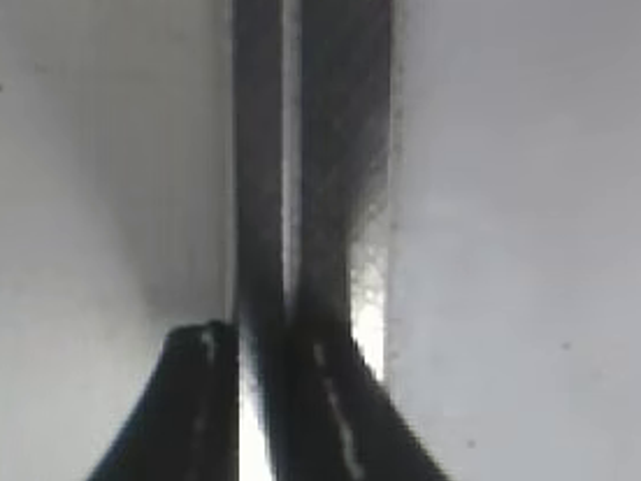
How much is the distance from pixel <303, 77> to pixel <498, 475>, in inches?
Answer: Roughly 2.1 in.
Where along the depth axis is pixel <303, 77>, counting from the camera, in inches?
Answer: Roughly 4.3 in.
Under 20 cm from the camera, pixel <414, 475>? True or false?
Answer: True.
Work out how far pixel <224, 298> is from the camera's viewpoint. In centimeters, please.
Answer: Roughly 12.4 cm.
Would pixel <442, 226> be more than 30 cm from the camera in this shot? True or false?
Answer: False.
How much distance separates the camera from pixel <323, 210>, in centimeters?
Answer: Roughly 11.6 cm.
